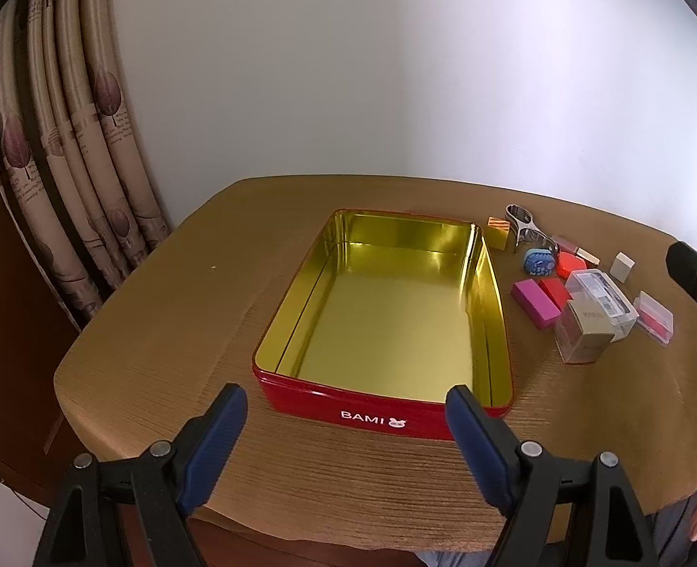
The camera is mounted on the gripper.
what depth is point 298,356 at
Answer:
27.2 centimeters.
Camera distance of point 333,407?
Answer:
19.6 centimeters.
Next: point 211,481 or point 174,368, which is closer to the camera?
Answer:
Point 211,481.
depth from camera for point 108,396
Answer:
23.8 centimeters.
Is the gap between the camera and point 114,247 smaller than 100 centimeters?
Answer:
Yep.
